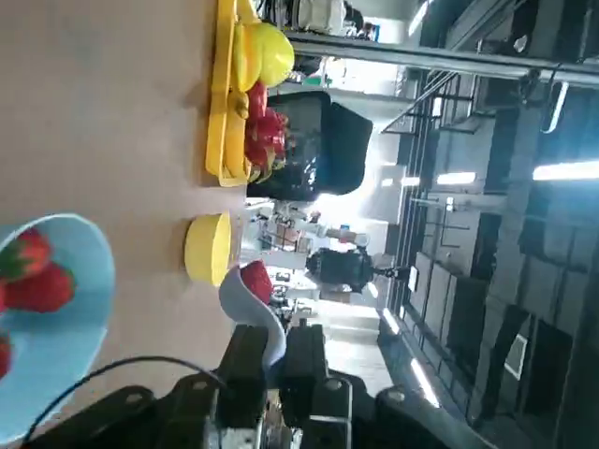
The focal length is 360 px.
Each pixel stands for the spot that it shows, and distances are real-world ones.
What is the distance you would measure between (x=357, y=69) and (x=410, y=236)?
126.33 inches

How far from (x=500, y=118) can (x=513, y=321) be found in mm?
2956

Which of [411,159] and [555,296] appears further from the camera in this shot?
[411,159]

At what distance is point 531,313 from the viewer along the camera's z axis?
3.910 metres

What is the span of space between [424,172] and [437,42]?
226.5cm

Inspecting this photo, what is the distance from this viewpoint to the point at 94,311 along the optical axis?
25.2 cm

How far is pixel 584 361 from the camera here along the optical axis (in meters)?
3.145

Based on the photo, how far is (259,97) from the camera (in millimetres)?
635

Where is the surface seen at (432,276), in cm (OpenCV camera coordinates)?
(245.5, 90.5, 680.4)

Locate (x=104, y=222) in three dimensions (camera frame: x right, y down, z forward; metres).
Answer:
(-0.177, -0.006, 0.322)

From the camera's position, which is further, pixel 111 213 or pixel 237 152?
pixel 237 152

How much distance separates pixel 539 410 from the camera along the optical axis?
13.362 feet

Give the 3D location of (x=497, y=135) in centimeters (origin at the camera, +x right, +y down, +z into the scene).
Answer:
(290.0, -138.9, 534.7)

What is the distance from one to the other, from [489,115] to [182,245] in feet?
20.801

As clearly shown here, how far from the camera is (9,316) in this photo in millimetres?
225

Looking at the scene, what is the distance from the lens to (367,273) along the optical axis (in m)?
2.515

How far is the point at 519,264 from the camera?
412.0 centimetres

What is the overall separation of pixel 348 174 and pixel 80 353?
1490 mm

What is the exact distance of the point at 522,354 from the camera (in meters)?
4.272

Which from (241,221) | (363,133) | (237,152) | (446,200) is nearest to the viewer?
(237,152)

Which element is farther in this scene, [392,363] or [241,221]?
[392,363]

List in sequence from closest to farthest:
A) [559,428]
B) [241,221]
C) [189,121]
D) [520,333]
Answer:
[189,121] < [241,221] < [559,428] < [520,333]

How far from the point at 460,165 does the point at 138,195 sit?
6918mm
